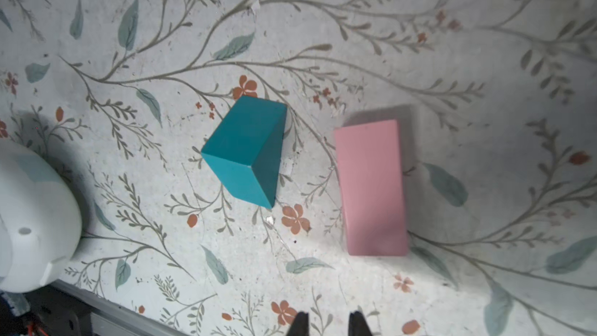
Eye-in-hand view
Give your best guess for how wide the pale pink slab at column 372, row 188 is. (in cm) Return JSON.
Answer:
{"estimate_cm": 2.9}
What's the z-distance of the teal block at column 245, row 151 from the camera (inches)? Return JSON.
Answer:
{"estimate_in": 4.6}
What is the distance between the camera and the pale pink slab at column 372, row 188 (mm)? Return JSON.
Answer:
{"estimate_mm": 113}
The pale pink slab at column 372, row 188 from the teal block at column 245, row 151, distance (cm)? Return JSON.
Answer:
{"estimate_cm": 6.3}
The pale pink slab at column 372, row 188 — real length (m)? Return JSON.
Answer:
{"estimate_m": 0.060}
